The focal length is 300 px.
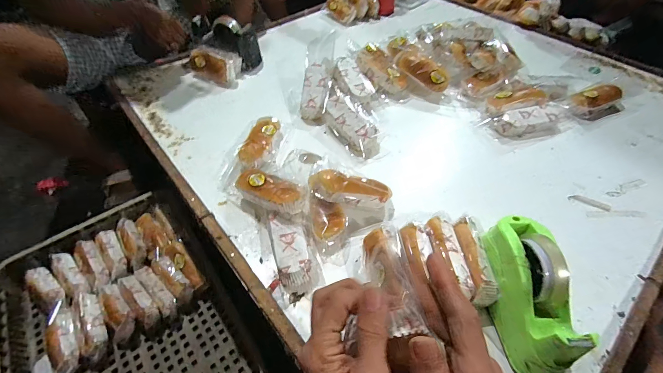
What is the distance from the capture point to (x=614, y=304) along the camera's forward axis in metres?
0.465

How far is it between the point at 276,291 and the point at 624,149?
2.696 ft

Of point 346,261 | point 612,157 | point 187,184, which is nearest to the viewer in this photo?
point 346,261

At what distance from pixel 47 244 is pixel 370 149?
83.1 centimetres

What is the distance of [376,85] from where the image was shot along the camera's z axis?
80.0 centimetres

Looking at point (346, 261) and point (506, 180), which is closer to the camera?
point (346, 261)

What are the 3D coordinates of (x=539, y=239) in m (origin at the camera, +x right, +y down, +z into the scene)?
(0.276, 0.070, 0.400)

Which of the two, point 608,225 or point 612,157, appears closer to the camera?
point 608,225

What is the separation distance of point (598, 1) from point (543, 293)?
160.9 cm

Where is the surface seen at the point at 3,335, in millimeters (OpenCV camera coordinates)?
(-682, 309, 627)

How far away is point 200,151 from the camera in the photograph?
663mm

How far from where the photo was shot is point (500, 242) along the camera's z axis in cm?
43.2

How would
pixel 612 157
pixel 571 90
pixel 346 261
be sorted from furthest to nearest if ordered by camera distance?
1. pixel 571 90
2. pixel 612 157
3. pixel 346 261

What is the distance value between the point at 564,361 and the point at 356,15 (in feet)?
3.676

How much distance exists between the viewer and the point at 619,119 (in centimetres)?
73.8

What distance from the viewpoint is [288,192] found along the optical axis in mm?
519

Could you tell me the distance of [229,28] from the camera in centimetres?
86.5

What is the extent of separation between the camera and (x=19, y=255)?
2.383 ft

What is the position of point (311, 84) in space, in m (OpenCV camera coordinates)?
(-0.049, -0.247, 0.733)

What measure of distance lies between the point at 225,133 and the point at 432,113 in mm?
516

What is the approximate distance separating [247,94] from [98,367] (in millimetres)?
712

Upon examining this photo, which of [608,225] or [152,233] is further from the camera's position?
[152,233]

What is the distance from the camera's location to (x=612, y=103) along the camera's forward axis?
770mm
